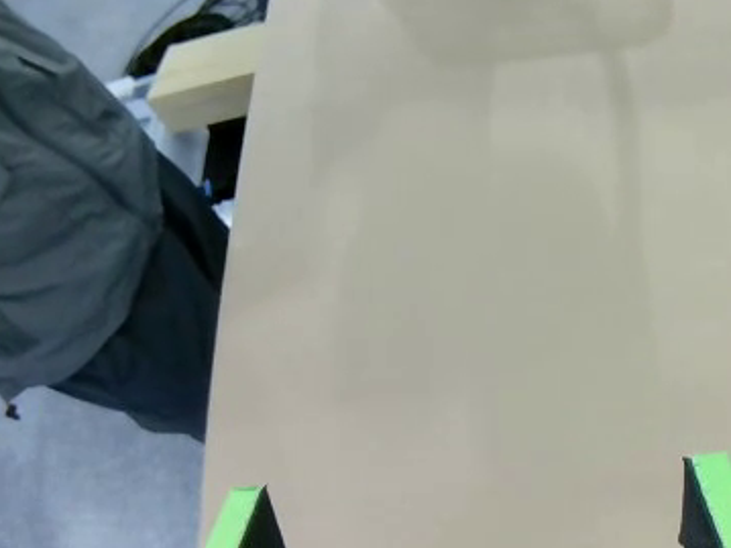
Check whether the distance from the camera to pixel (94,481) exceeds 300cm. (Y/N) N
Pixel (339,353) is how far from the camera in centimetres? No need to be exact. approximately 56cm
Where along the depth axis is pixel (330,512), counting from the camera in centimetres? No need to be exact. approximately 52cm
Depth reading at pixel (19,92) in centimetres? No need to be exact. approximately 61cm
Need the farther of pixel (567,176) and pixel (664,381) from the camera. pixel (567,176)
